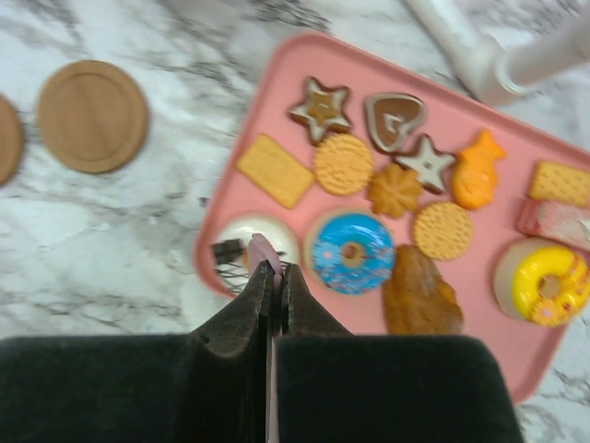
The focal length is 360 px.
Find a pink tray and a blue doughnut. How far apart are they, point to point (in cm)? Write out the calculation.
Pink tray: pixel (523, 346), depth ≈ 30.4 cm
Blue doughnut: pixel (348, 228), depth ≈ 27.0 cm
Difference in the image plane ≈ 18.4 cm
Depth difference = 30.4 - 27.0 = 3.4 cm
Straight-line distance = sqrt(difference in the image plane^2 + depth difference^2) = sqrt(18.4^2 + 3.4^2) = 18.7 cm
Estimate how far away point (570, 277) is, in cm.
27.0
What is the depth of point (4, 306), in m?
0.307
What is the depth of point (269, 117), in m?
0.291
